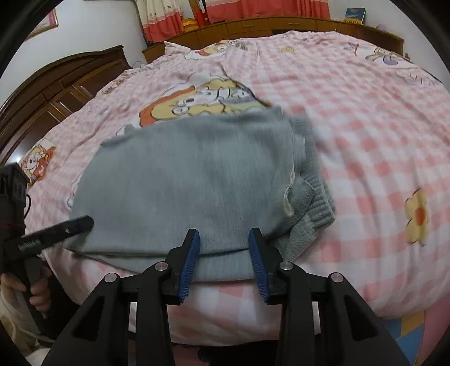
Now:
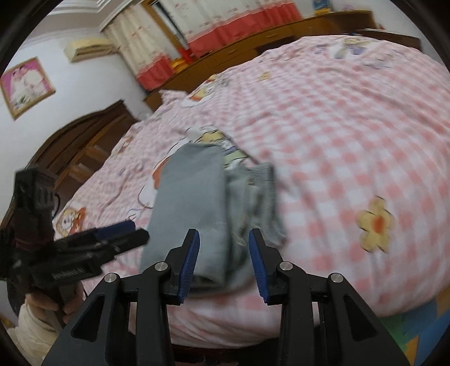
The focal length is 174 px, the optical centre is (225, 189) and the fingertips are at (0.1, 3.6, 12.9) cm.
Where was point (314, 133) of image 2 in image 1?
[350, 108]
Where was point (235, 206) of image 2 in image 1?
[269, 155]
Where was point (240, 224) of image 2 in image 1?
[282, 182]
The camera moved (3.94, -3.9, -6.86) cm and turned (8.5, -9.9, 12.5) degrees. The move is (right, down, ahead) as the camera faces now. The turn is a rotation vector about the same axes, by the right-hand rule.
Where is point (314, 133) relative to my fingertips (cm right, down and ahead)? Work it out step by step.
In image 1: (350, 108)
Lens distortion: too large to triangulate
Depth ≈ 22.5 cm
Right of the camera ≈ 13.2 cm
Down from the camera ≈ -8.3 cm
Offset = (right, down, depth) − fingertips = (13.2, -8.3, 22.5) − (0.1, 3.6, 12.9) = (13.1, -11.9, 9.6) cm
Would the fingertips close on that exact spot? no
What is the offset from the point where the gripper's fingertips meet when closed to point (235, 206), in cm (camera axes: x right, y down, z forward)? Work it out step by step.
In image 1: (269, 155)
Lens distortion: small
With the camera's turn undone = (269, 155) rotated by (-8.5, 9.9, -12.5) degrees = (295, 168)
Disparity in x = 295 − 235 = 60 px
Pixels from centre = 295 − 225 = 70 px
Depth = (focal length × move right − pixels from centre × move ahead) ÷ disparity = (174 × 3.94 − 70 × (-6.86)) ÷ 60 = (685.56 − (-480.2)) ÷ 60 = 1165.76 ÷ 60 = 19.4 cm
Right of the camera = (x − centre x) × depth ÷ focal length = (235 − 225) × 19.4 ÷ 174 = 1.1 cm
Down from the camera = (y − centre y) × depth ÷ focal length = (206 − 189) × 19.4 ÷ 174 = 1.9 cm
Offset = (right, down, depth) − fingertips = (1.1, 1.9, 19.4) − (0.1, 3.6, 12.9) = (1.0, -1.7, 6.5) cm
Would the fingertips close on that exact spot? no
